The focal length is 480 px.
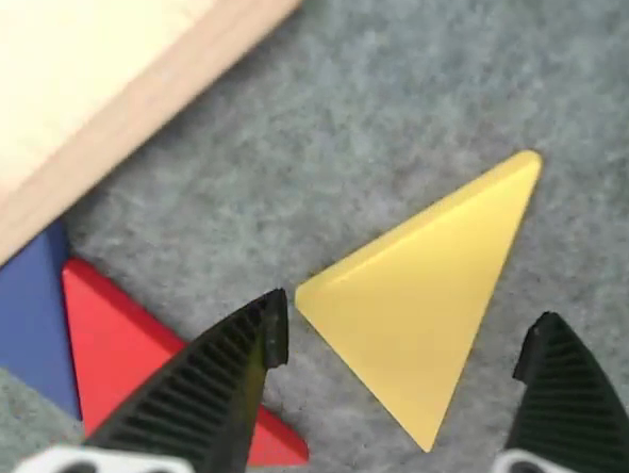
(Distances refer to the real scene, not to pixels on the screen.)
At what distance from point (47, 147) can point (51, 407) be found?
0.293 ft

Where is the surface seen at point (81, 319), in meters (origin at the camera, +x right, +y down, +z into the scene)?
(-0.063, 0.022, 0.131)

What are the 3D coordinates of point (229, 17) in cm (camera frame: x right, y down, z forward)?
(-1.7, -4.3, 9.4)

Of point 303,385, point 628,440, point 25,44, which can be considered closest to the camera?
point 628,440

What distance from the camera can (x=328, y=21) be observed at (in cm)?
10.4

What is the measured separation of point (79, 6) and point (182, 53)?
0.083ft

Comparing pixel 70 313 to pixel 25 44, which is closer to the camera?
pixel 25 44

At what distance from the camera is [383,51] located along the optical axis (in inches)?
4.23

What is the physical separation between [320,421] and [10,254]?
0.10 metres

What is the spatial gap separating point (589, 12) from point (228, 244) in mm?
100

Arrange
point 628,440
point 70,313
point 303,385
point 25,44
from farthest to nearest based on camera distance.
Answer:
point 303,385 → point 70,313 → point 25,44 → point 628,440

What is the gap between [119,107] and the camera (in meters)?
0.10

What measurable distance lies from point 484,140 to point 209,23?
69 mm

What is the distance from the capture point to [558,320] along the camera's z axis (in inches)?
4.36

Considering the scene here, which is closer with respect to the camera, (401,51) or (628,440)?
(628,440)

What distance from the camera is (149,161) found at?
4.65 inches

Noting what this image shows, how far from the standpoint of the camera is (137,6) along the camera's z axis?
100 millimetres

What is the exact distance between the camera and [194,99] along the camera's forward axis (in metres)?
0.11

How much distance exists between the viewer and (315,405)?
0.516 feet

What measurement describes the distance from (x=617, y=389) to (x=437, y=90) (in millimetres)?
111

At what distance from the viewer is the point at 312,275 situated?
134mm

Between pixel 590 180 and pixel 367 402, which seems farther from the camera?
pixel 367 402

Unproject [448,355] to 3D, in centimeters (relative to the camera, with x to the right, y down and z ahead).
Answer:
(3.8, 3.3, 13.7)
